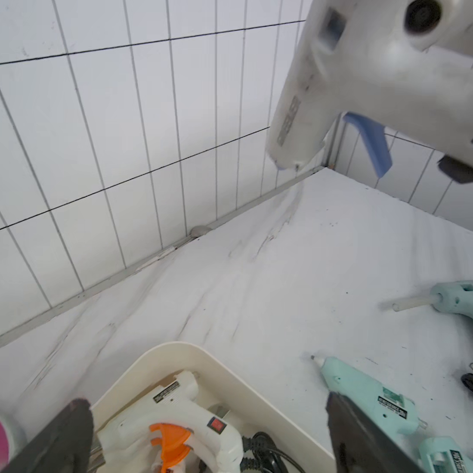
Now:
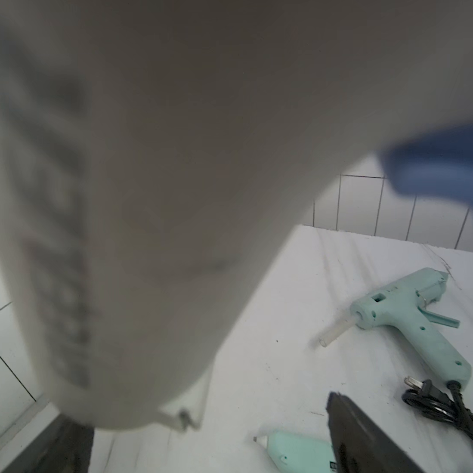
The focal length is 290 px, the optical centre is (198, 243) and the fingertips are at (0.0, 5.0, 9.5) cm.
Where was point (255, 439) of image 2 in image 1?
[312, 357]
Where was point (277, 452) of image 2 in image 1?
[332, 372]
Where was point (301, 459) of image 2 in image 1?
[352, 384]
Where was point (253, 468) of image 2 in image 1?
[304, 378]
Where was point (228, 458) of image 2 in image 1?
[283, 363]
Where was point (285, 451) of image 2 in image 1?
[339, 374]
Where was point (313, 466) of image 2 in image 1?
[363, 393]
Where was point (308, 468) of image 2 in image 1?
[358, 392]
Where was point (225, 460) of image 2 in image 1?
[280, 363]
